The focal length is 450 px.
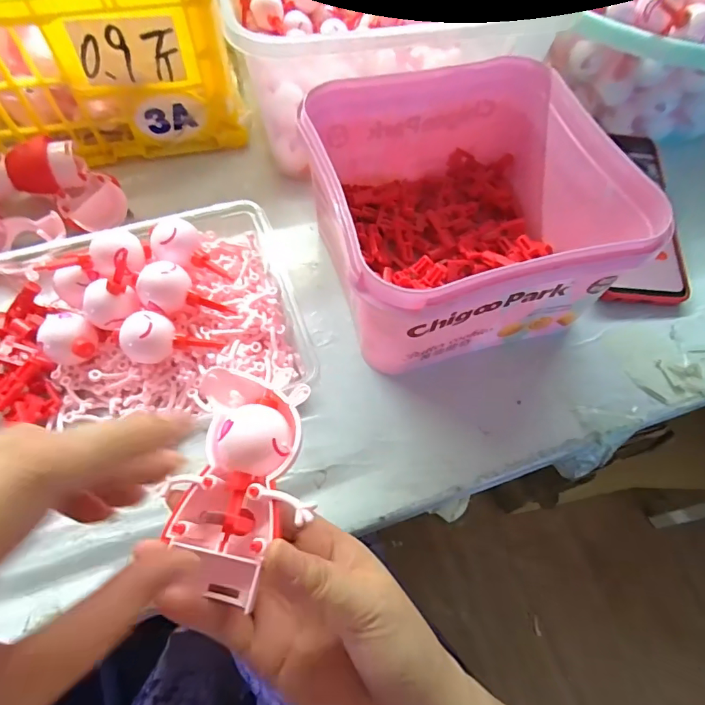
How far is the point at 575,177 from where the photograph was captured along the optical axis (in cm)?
33.1

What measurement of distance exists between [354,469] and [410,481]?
0.04 m

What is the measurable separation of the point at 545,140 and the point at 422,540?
2.687ft

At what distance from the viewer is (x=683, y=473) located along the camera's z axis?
2.692ft

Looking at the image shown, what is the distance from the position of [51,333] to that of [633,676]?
110.8cm

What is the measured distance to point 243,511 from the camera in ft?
0.71

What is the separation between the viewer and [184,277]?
306 mm

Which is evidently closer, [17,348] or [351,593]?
[351,593]

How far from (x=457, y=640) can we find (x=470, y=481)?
2.504 feet

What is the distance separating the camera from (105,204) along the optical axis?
37.7cm

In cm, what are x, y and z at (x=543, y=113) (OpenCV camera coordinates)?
(14.6, -18.3, 34.7)

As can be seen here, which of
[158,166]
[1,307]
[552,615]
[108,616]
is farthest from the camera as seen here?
[552,615]

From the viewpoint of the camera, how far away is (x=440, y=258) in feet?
1.23

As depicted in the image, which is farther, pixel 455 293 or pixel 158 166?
pixel 158 166

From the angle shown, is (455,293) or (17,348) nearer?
(455,293)

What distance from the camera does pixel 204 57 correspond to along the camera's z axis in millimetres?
385

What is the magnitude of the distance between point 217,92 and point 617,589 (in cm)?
130.6

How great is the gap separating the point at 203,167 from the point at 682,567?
115.8 cm

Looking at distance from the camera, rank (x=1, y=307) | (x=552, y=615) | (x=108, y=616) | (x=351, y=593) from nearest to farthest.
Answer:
(x=108, y=616), (x=351, y=593), (x=1, y=307), (x=552, y=615)

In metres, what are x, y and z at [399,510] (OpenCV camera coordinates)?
(0.029, 0.100, 0.287)

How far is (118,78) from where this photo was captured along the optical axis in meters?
0.38

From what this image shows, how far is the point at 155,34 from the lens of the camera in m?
0.36

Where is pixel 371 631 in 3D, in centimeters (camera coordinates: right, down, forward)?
(0.8, 12.0, 19.5)
